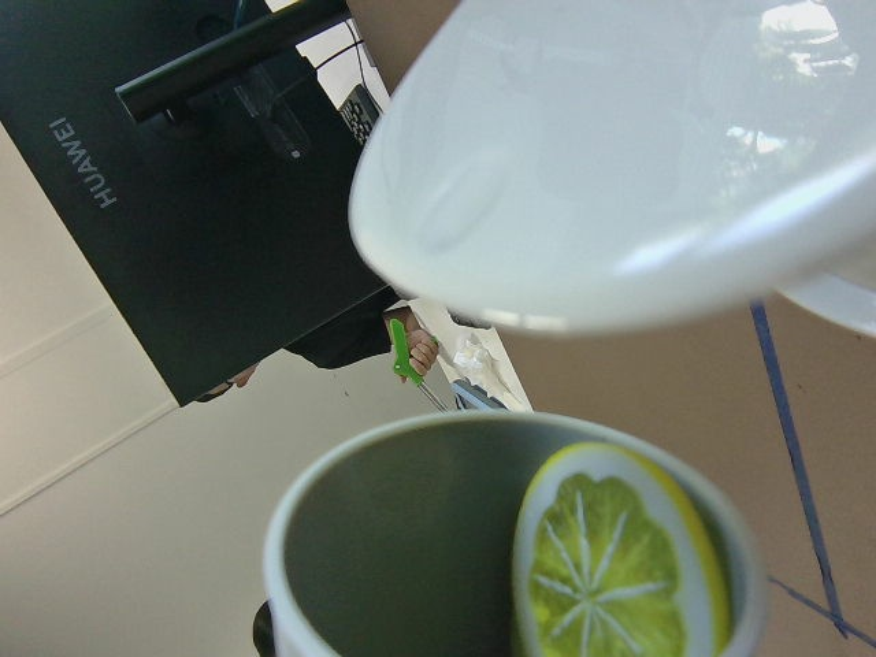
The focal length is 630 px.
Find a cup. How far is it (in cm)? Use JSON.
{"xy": [397, 546], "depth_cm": 14.7}
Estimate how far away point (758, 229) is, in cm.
8.6
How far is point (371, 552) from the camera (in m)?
0.143
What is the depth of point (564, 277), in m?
0.088
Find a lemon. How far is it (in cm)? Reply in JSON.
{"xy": [616, 561], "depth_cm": 13.2}
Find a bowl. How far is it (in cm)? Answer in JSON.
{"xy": [616, 177], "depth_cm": 9.1}
